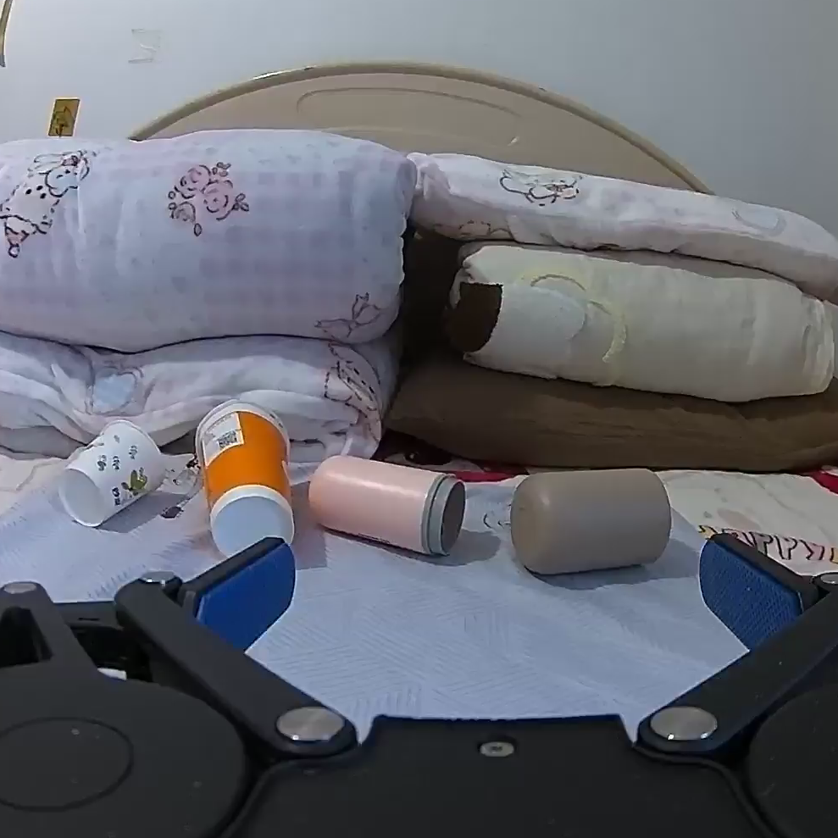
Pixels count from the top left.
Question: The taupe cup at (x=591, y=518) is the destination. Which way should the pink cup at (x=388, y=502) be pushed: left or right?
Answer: right

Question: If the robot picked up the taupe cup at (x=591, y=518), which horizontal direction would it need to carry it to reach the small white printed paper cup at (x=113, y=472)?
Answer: left

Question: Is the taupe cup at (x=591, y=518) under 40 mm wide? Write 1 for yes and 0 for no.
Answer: 0

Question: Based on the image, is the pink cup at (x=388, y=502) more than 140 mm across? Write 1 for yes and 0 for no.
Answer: 0

